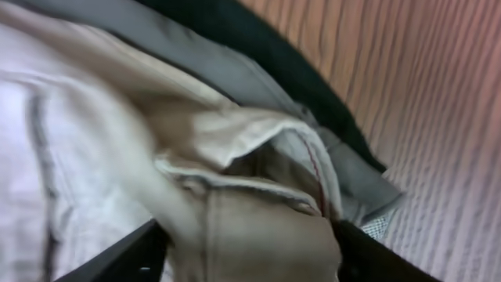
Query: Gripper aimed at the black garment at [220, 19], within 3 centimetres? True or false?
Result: false
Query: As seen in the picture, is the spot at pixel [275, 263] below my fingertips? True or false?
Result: True.
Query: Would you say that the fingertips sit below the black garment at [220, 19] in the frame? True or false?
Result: True.
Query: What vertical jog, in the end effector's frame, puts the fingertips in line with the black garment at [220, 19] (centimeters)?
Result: You'd move 7.4 centimetres up.
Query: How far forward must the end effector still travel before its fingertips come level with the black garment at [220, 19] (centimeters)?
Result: Estimated 7.1 centimetres.
